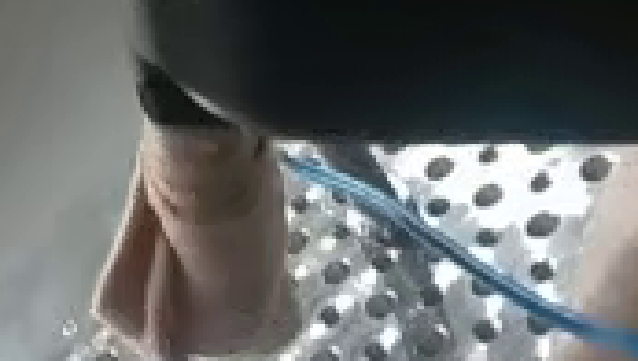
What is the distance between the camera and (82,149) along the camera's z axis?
169.3cm

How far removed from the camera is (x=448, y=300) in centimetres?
26.6

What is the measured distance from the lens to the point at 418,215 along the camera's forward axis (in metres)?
0.29

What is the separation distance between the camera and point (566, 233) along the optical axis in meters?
0.26

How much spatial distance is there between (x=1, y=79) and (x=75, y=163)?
1.211ft

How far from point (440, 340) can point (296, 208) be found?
0.07 metres

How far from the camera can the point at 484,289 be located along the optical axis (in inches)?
10.34

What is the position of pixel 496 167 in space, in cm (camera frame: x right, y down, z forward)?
(4.6, -0.3, 28.7)

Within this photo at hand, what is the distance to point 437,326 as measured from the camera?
0.860ft

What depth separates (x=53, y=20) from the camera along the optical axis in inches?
79.26

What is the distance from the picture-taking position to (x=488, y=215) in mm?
277

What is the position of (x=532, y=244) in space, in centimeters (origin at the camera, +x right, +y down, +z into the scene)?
(5.1, 1.5, 26.4)

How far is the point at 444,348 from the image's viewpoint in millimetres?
257

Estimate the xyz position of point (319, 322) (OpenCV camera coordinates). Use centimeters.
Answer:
(0.0, 3.6, 28.2)
